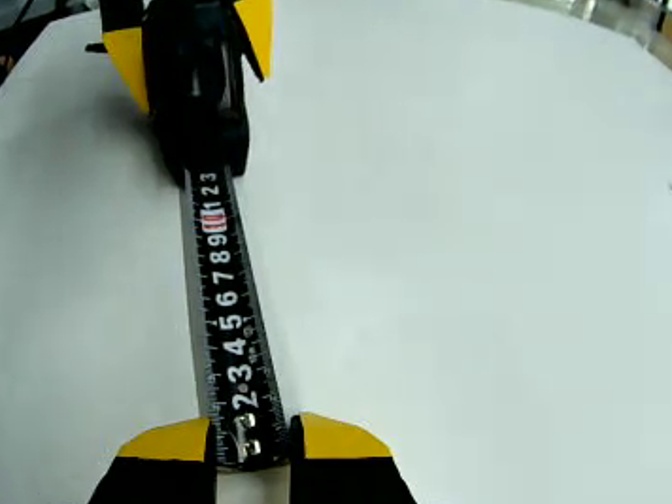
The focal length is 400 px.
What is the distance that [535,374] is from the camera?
15.4 cm

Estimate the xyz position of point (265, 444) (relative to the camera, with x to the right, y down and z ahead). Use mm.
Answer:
(-20, 60, 113)

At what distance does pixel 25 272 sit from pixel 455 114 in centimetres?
28.2

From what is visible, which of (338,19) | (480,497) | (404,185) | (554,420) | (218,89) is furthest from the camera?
(338,19)

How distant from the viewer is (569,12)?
3.200m

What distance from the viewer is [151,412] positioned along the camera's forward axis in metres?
0.125

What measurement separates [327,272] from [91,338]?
0.339 feet

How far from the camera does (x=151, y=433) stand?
8.3cm

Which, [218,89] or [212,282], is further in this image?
[218,89]

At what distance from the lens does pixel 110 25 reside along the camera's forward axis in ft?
0.521

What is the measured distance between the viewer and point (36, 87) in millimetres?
248

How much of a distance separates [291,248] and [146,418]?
0.095 metres

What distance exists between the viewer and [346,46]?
31.2cm

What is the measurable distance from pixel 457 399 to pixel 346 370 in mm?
46

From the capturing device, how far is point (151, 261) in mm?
164

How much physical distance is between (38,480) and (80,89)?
27.6 centimetres

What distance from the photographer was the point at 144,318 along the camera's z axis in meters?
0.147

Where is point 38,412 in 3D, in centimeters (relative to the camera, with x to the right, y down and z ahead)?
(-11.0, 6.6, 11.4)

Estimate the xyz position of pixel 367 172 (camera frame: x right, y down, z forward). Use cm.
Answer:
(1.7, -4.2, 21.4)

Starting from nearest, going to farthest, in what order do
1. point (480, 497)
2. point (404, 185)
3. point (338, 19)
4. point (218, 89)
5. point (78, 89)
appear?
1. point (480, 497)
2. point (218, 89)
3. point (404, 185)
4. point (78, 89)
5. point (338, 19)

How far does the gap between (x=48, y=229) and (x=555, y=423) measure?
0.256 m

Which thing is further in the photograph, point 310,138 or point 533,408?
point 310,138

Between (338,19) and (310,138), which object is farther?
(338,19)
